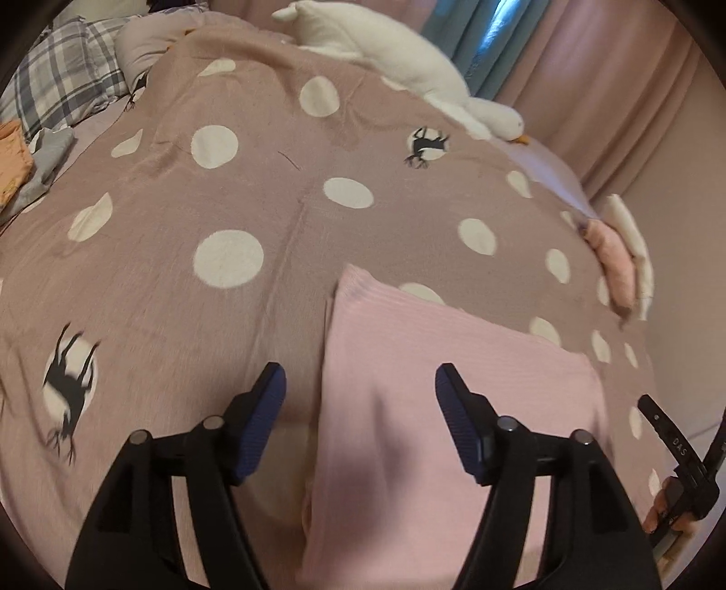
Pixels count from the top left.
<question>Which is closer: point <386, 354>, the dotted bedspread @ <227, 191>?</question>
<answer>point <386, 354></answer>
<question>Please report the distance between the lens and point <399, 92>. Report lengths in cm. A rough figure will do. Spell it out.</question>
<answer>forty centimetres</answer>
<question>At what distance from the camera does the pink ribbed garment @ <499, 374> appear (cm)? A rough figure will do. Spell it out.</question>
<answer>twenty-five centimetres</answer>
<question>I need to know: is point <271, 192> nearer the camera than point <342, 151> is? Yes or no?</question>
<answer>yes</answer>
<question>Now find how far point <569, 184> is from the pink ribbed garment @ <499, 374>. Report lengths in cm. A rough figure will do. Spell it out.</question>
<answer>ninety-six centimetres</answer>
<question>How far does the camera sit from point <254, 187> (cm)? A rough figure will do. Spell it out.</question>
<answer>twenty-nine centimetres</answer>
